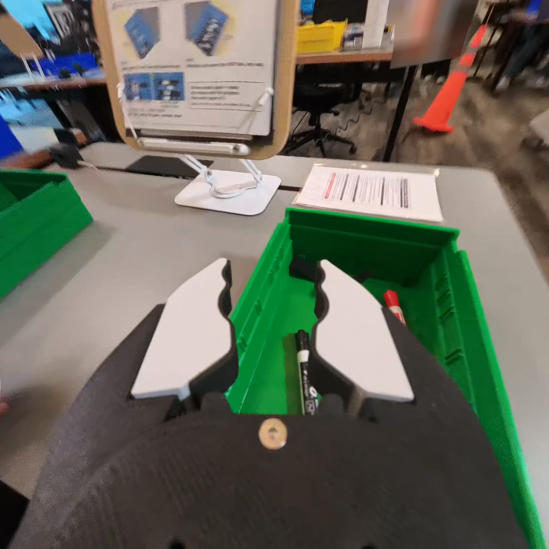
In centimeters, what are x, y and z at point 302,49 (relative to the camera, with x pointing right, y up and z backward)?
(16.8, 133.2, -136.2)

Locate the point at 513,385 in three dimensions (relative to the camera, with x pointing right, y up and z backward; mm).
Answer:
(263, -122, -253)

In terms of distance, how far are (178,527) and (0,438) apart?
0.381 metres

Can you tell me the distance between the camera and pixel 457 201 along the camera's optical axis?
1.538 feet

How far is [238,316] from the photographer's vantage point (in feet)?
0.724

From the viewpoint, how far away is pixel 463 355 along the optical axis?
7.99 inches

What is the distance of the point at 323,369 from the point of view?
2.78 inches

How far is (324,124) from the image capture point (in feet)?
8.835

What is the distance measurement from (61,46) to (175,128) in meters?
3.189

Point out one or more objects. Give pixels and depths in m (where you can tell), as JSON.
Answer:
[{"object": "black marker", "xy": [303, 365]}, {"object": "printed sheet", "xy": [368, 193], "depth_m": 0.509}]

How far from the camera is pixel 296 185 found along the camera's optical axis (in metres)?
0.553

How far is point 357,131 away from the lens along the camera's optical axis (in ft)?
8.381

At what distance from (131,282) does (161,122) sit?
27.9cm

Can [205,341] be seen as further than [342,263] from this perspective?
No

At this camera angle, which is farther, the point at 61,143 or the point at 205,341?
the point at 61,143

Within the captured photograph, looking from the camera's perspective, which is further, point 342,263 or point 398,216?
point 398,216

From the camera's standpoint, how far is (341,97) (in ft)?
5.910

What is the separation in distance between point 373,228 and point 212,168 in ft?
1.692
